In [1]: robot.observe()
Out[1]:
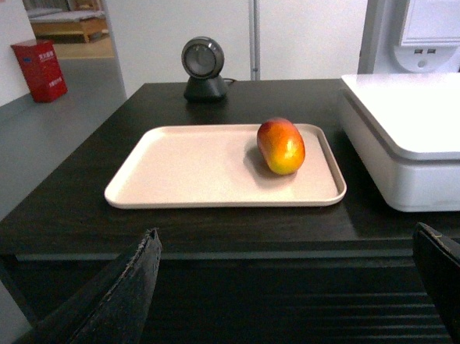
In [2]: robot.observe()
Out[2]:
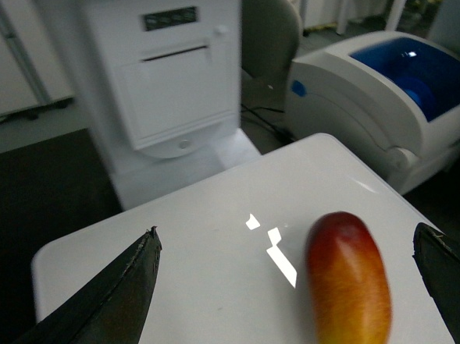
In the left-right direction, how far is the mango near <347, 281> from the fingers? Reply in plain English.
About 5.5 cm to the right.

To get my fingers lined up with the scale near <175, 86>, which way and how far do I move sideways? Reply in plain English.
Around 8.7 cm to the left.

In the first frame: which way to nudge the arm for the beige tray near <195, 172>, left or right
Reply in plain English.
I'd say left.

